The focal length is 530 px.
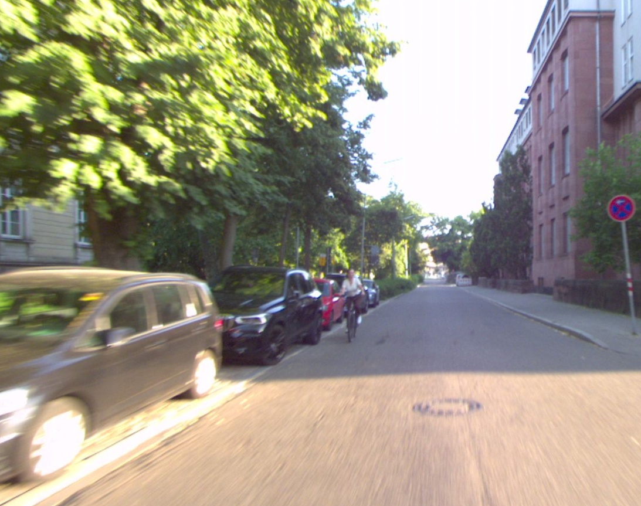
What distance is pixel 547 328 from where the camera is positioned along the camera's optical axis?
15.4m

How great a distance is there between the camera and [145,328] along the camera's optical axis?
6.26 metres

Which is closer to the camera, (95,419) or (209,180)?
(95,419)

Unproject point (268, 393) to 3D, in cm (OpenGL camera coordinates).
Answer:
(-66, -209, -825)

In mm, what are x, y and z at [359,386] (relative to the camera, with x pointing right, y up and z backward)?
(670, -2036, -8129)

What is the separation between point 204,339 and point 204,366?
38 cm

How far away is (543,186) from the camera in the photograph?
34821 mm

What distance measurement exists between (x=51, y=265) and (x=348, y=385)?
25.1m

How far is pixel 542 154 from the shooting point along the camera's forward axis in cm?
3366

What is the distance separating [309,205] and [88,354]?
23422mm

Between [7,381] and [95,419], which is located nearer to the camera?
[7,381]

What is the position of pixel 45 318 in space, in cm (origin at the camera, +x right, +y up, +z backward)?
(-273, -70, -641)

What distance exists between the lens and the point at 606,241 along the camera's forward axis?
58.6 feet

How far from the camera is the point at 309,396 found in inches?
306

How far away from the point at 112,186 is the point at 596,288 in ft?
53.5

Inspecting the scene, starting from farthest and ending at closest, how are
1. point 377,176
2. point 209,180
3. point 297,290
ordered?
1. point 377,176
2. point 209,180
3. point 297,290

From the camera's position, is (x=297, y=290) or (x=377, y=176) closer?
(x=297, y=290)

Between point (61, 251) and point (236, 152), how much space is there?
21913 mm

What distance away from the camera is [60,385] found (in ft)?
15.9

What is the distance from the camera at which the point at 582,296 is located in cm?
2036

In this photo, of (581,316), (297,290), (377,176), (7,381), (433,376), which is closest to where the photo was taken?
(7,381)

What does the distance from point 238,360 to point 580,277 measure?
68.7 ft

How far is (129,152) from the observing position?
44.9ft
